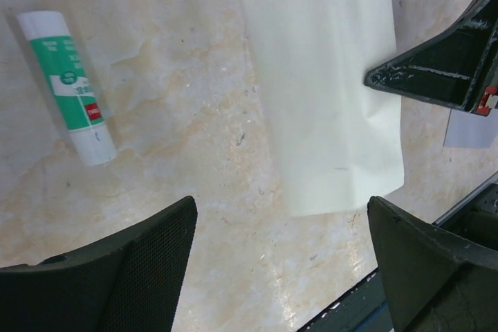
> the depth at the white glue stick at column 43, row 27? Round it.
15 cm
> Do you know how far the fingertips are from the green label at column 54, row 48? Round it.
14 cm
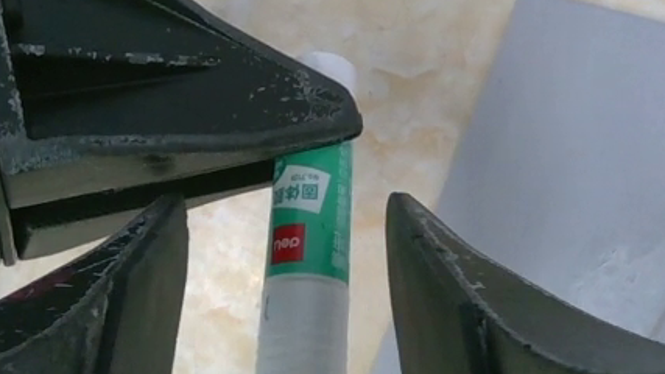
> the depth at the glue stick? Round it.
15 cm
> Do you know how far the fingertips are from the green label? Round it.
1 cm
